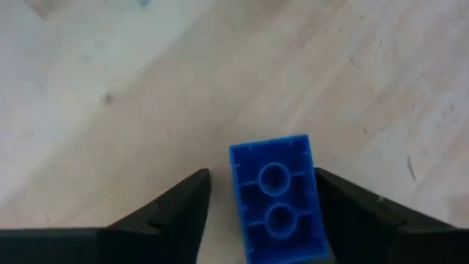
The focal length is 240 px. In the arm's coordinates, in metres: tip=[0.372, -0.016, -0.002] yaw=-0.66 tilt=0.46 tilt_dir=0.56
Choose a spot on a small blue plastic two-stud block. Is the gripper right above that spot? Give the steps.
Small blue plastic two-stud block: at (277, 198)
Spot straight below the gripper: (258, 175)
Error right in the image ~ 0.003 m
Error up in the image ~ -0.008 m
Image right, in the arm's axes = (cos(yaw), sin(yaw)) = (cos(-0.66), sin(-0.66)) = (0.790, -0.613)
Image up, in the arm's axes = (-sin(yaw), cos(yaw)) = (0.613, 0.790)
Move = error right * image right + error up * image up = 0.003 * (0.790, -0.613) + (-0.008) * (0.613, 0.790) = (-0.003, -0.008) m
Goal = tip + move = (0.372, -0.016) + (-0.003, -0.008) = (0.369, -0.024) m
Length of the move = sqrt((-0.003)**2 + (-0.008)**2) = 0.009 m
Lined up (within 0.02 m)? 0.009 < 0.02, so yes
